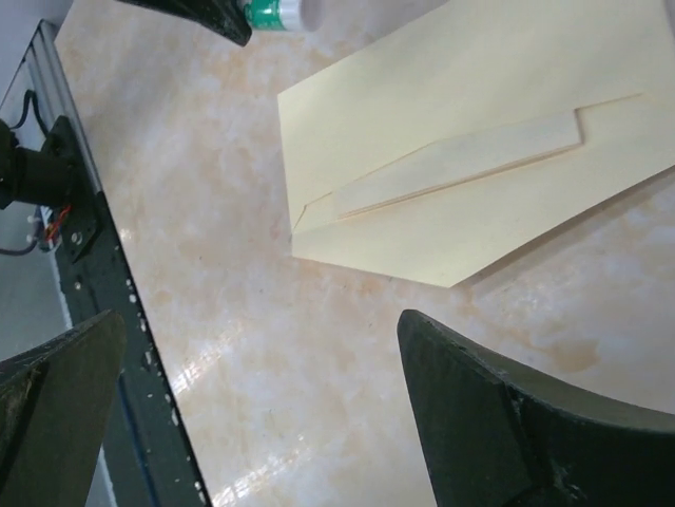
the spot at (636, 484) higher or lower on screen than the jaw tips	Lower
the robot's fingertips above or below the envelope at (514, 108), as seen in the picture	Below
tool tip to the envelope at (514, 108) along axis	13.2cm
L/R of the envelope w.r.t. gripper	Right
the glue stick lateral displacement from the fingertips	0.2cm right
